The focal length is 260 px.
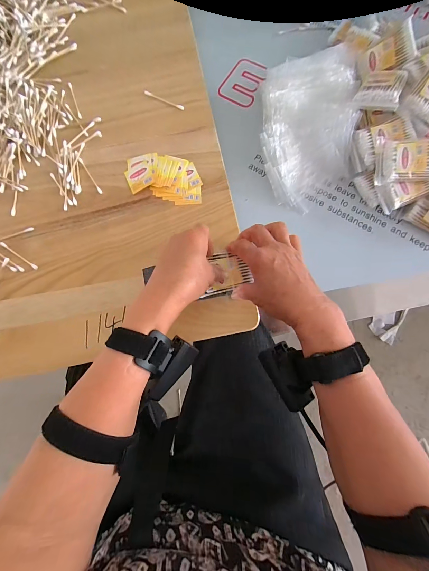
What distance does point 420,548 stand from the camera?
181mm

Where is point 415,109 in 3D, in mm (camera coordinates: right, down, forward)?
(289, -253, 385)

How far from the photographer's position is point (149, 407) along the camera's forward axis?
36.6cm

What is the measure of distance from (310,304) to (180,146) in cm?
31.1

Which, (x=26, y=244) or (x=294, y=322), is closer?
(x=294, y=322)

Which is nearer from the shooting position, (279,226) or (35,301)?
(279,226)

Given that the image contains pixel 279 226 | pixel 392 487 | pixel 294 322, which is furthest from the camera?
pixel 279 226

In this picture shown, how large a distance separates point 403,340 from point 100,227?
933 millimetres

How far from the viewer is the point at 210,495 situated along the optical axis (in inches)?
12.12

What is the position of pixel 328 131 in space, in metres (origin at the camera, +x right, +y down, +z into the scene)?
(0.171, -0.232, 0.401)

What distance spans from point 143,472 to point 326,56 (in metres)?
0.670

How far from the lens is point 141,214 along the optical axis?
0.390 meters

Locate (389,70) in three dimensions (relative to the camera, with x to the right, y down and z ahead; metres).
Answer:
(0.272, -0.334, 0.417)

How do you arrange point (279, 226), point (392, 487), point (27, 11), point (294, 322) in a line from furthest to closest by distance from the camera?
1. point (27, 11)
2. point (279, 226)
3. point (294, 322)
4. point (392, 487)

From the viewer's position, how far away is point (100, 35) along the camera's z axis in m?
0.453

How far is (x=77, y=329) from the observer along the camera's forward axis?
358mm

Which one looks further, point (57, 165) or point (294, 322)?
point (57, 165)

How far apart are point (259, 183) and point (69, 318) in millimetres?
365

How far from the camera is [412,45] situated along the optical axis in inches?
15.55

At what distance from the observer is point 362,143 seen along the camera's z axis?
40.4 centimetres

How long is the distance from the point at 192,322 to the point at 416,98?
0.449 m

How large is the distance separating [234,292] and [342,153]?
28.3 centimetres

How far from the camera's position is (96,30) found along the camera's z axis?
454 millimetres
